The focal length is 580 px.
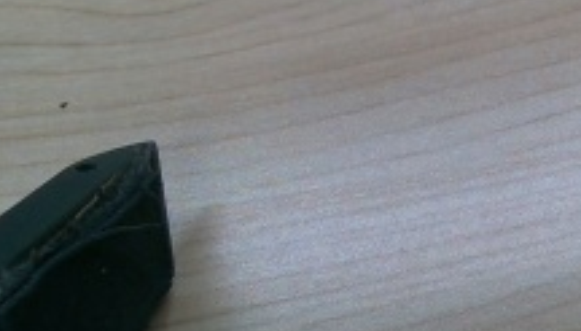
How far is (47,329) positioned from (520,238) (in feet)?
0.225

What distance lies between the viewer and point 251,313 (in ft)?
0.314

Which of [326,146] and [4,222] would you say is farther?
[326,146]

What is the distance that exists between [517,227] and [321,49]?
1.97 inches

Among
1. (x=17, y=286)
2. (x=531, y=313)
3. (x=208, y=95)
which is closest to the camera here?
(x=17, y=286)

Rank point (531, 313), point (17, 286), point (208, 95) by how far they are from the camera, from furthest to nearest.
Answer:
point (208, 95) > point (531, 313) > point (17, 286)

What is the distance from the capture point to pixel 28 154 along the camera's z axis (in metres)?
0.114

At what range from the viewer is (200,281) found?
0.099 m

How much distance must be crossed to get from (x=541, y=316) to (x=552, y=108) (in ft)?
0.124

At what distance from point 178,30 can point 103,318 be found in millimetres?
63

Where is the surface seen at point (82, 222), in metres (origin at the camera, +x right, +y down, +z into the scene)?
(-0.024, 0.007, 0.074)

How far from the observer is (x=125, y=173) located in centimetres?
8.2

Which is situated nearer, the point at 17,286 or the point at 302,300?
the point at 17,286

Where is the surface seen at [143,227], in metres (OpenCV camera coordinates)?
(-0.019, 0.008, 0.083)

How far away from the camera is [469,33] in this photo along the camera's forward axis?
10.9 cm

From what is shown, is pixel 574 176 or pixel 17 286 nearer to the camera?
pixel 17 286

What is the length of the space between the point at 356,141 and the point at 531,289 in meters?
0.039

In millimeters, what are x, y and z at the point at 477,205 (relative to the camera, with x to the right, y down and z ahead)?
(32, 7, 96)

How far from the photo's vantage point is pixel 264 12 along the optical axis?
119 mm

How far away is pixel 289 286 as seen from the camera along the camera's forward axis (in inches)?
3.79

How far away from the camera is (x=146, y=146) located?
0.290ft

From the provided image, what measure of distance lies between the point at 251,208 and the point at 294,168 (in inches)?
0.40

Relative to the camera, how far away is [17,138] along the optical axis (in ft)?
0.381
